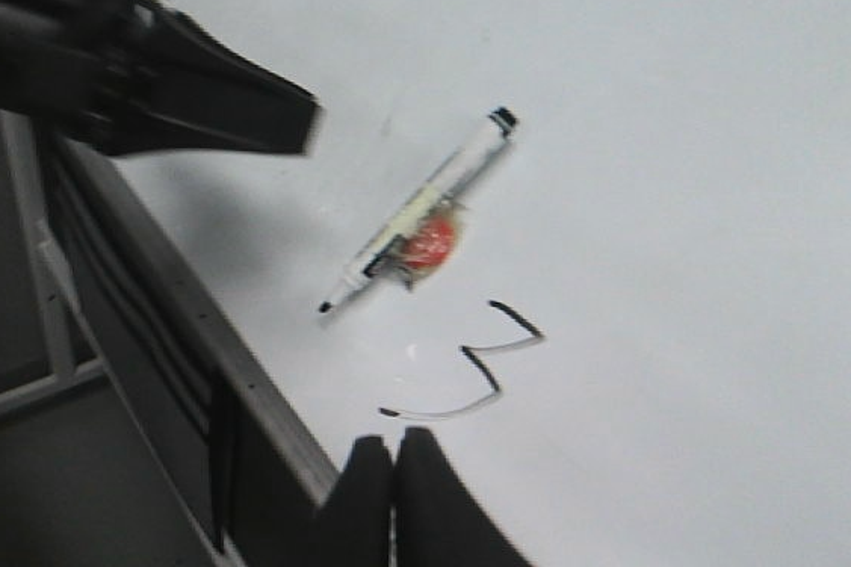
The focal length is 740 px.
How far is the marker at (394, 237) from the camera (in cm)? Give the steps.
Actual size ~ 14.0 cm
Opposite edges: (324, 312), (511, 115)
Apparent size = sqrt((511 - 324)**2 + (312 - 115)**2) = 272 px
Depth = focal length * actual size / apparent size = 740 * 14.0 / 272 = 38.1 cm
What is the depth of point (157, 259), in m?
0.47
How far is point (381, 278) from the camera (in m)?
0.40
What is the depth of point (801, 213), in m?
0.31
